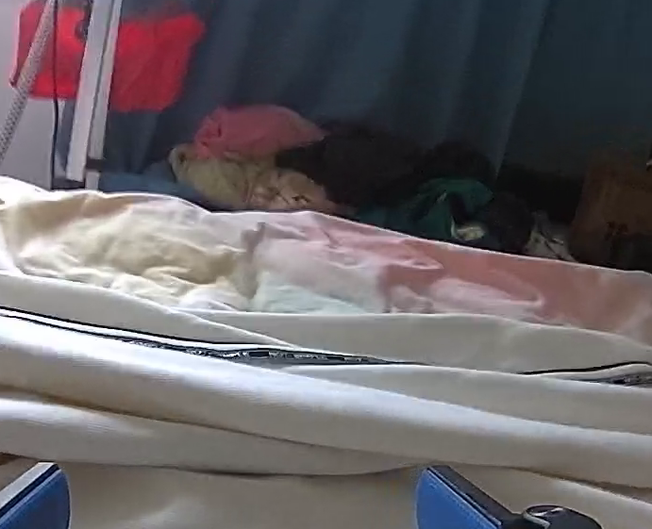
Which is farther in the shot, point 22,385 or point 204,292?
point 204,292

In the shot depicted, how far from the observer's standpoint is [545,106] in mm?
1895

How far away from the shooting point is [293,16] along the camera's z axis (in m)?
1.653

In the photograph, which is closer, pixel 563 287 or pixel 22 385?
pixel 22 385

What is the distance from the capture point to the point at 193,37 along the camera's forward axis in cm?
129.2

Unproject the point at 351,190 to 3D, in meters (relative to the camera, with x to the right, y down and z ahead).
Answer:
(0.054, -0.152, 1.450)

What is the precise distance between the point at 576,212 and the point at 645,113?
0.472 meters

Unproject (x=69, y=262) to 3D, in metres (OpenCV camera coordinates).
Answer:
(-0.204, -0.003, 0.534)

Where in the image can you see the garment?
[145, 368]

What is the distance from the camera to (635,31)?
6.221ft

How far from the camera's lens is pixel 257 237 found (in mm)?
666

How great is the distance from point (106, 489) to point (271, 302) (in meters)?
0.308

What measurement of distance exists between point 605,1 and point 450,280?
1.554m

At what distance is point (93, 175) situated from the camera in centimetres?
119.2

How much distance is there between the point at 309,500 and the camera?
12.40 inches

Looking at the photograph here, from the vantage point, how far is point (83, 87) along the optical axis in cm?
114.0

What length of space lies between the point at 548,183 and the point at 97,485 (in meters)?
1.800

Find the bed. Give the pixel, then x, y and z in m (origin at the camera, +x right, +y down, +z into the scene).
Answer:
(428,273), at (0.102, 0.009, 0.688)

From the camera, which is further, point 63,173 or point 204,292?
point 63,173
